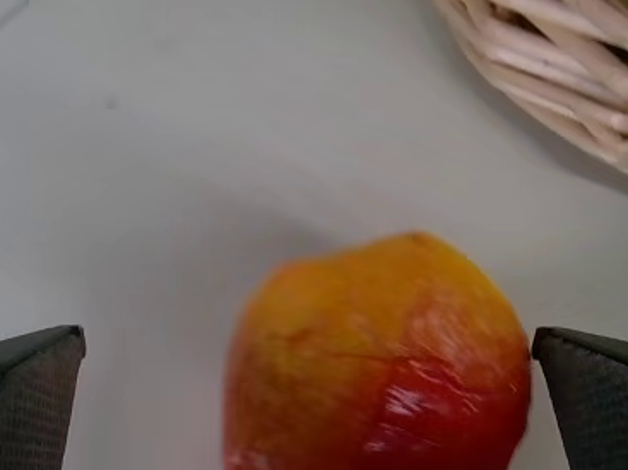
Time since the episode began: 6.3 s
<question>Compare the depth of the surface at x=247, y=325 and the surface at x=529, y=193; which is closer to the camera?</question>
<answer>The surface at x=247, y=325 is in front.</answer>
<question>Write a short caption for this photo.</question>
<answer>Gripper closing in on a fruit</answer>
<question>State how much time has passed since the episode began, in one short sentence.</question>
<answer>6.3 seconds have passed since the episode began.</answer>
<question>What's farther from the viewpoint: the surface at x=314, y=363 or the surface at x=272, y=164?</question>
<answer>That would be the surface at x=272, y=164.</answer>
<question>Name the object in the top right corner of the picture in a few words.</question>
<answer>Part of a woven wicker basket</answer>
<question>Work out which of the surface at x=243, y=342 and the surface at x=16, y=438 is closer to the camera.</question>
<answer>Looks like the surface at x=16, y=438.</answer>
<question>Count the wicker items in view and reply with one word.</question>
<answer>One</answer>
